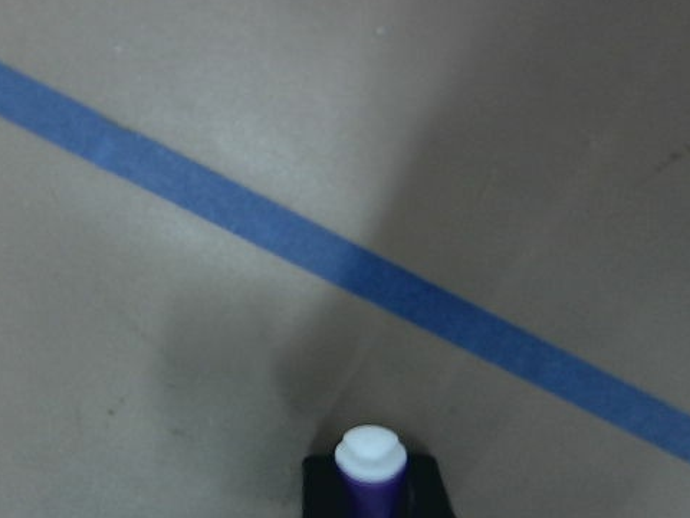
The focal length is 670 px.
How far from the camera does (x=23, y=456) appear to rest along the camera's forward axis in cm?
15.5

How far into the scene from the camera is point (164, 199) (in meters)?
0.135

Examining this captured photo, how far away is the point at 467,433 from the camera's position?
0.152 m

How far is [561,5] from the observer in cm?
12.4

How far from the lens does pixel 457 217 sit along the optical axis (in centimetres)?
13.7

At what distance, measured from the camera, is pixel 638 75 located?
128 millimetres

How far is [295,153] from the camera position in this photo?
0.435 feet

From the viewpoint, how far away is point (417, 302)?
0.467ft

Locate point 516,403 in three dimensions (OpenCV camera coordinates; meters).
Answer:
(0.038, 0.032, 0.150)

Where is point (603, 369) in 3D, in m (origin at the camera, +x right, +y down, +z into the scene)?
(0.056, 0.024, 0.147)

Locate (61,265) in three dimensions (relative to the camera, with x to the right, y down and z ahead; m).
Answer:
(-0.060, 0.001, 0.140)

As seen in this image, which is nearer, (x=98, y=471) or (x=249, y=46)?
(x=249, y=46)

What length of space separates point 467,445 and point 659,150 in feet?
0.245

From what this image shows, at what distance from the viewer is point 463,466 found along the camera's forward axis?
155mm

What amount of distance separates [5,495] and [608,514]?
0.144 m

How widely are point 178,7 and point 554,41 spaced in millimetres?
70

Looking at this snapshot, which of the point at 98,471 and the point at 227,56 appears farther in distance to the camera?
the point at 98,471

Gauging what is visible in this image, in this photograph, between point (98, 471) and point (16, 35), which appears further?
point (98, 471)

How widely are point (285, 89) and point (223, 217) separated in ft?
0.095

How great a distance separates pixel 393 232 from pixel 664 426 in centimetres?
7.6

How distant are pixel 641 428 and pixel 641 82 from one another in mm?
75
